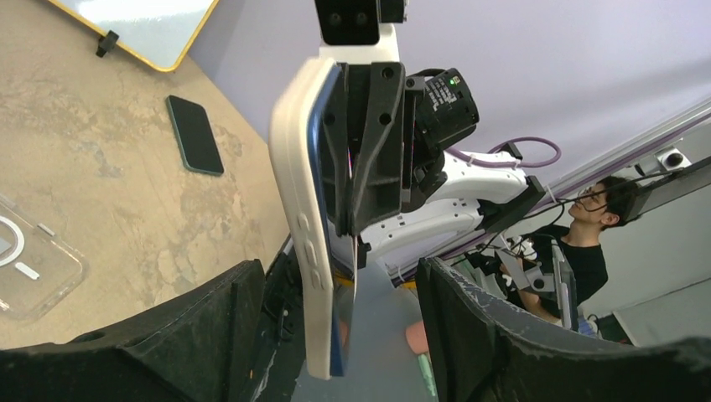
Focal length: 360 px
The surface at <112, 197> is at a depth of 42.6cm.
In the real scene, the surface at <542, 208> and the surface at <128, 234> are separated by 73.3cm, point to point.
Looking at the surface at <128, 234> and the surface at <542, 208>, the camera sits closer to the surface at <128, 234>.
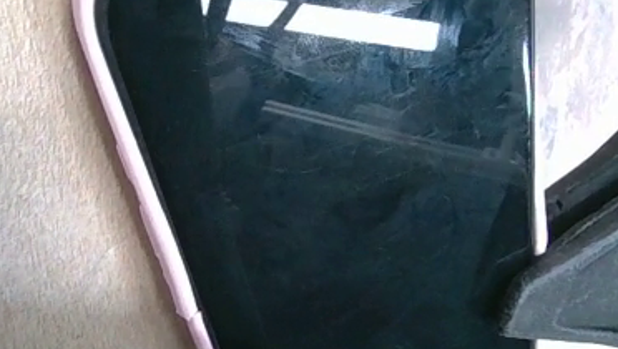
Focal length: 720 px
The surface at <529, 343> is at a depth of 16.6cm.
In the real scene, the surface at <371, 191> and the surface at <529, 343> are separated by 5.9cm, point to point.
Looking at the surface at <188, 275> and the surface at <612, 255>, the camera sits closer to the surface at <188, 275>.
